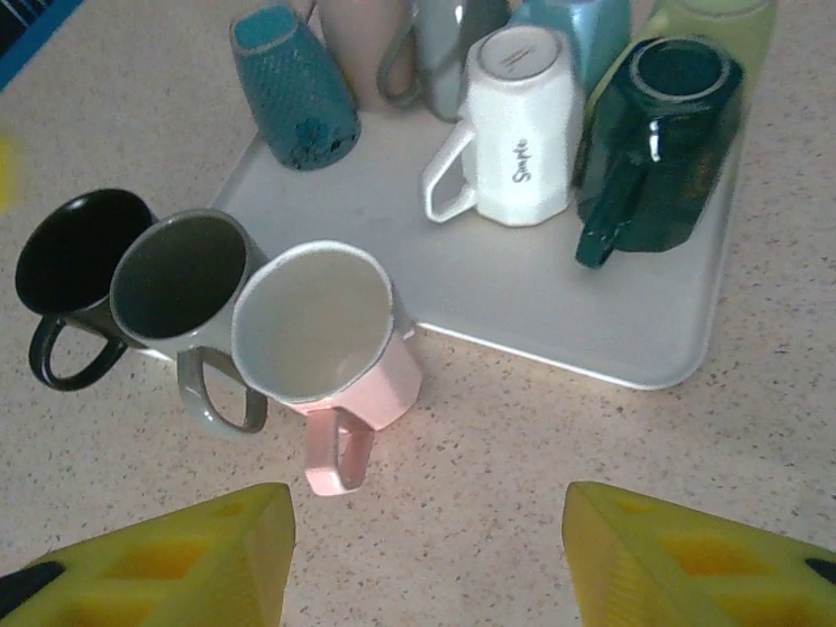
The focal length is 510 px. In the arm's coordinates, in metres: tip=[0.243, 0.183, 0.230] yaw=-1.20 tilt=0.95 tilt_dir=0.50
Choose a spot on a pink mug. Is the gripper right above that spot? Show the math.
Pink mug: pixel (320, 323)
Where the gripper would land: (495, 558)
Error right in the image ≈ -0.086 m
Error up in the image ≈ 0.119 m
Image right, in the arm's axes = (cos(yaw), sin(yaw)) = (cos(-1.20), sin(-1.20)) = (0.362, -0.932)
Image up, in the arm's axes = (-sin(yaw), cos(yaw)) = (0.932, 0.362)
Move = error right · image right + error up · image up = -0.086 · (0.362, -0.932) + 0.119 · (0.932, 0.362) = (0.080, 0.123) m
New position = tip + move = (0.243, 0.183) + (0.080, 0.123) = (0.323, 0.306) m
Distance to move = √(0.080² + 0.123²) = 0.147 m
Lined up (within 0.02 m)? 0.147 ≥ 0.02, so no
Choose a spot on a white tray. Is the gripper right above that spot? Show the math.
White tray: pixel (628, 323)
Where the gripper would land: (495, 558)
Error right in the image ≈ 0.094 m
Error up in the image ≈ 0.134 m
Image right, in the arm's axes = (cos(yaw), sin(yaw)) = (cos(-1.20), sin(-1.20)) = (0.362, -0.932)
Image up, in the arm's axes = (-sin(yaw), cos(yaw)) = (0.932, 0.362)
Move = error right · image right + error up · image up = 0.094 · (0.362, -0.932) + 0.134 · (0.932, 0.362) = (0.159, -0.039) m
New position = tip + move = (0.243, 0.183) + (0.159, -0.039) = (0.402, 0.144) m
Distance to move = √(0.159² + (-0.039)²) = 0.164 m
Lined up (within 0.02 m)? 0.164 ≥ 0.02, so no
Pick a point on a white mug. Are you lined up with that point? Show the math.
White mug: pixel (520, 123)
Where the gripper would land: (495, 558)
Error right in the image ≈ 0.035 m
Error up in the image ≈ 0.220 m
Image right, in the arm's axes = (cos(yaw), sin(yaw)) = (cos(-1.20), sin(-1.20)) = (0.362, -0.932)
Image up, in the arm's axes = (-sin(yaw), cos(yaw)) = (0.932, 0.362)
Move = error right · image right + error up · image up = 0.035 · (0.362, -0.932) + 0.220 · (0.932, 0.362) = (0.218, 0.047) m
New position = tip + move = (0.243, 0.183) + (0.218, 0.047) = (0.461, 0.230) m
Distance to move = √(0.218² + 0.047²) = 0.223 m
Lined up (within 0.02 m)? 0.223 ≥ 0.02, so no
